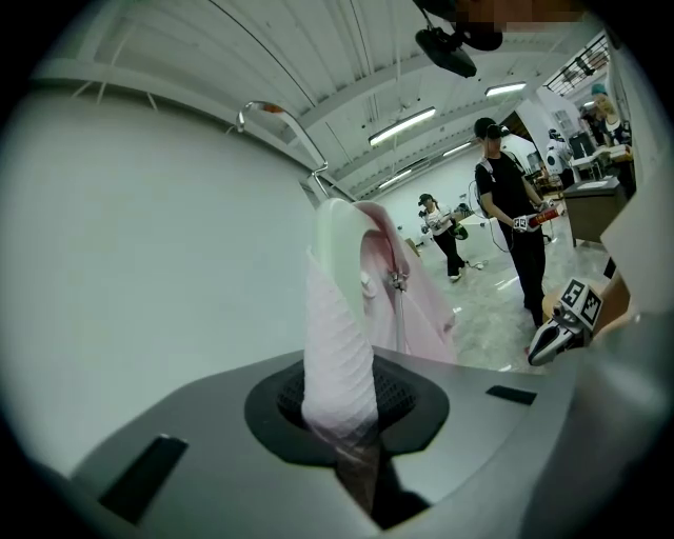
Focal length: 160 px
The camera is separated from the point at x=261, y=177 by 1107 millimetres.
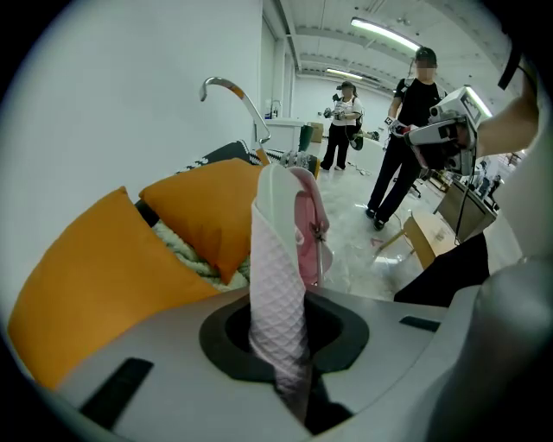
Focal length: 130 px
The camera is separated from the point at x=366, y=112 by 3661 millimetres.
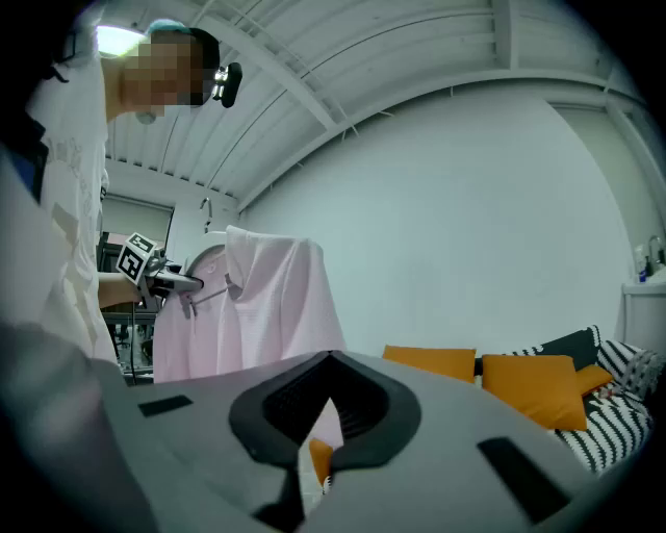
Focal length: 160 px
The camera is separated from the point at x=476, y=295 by 667 millimetres.
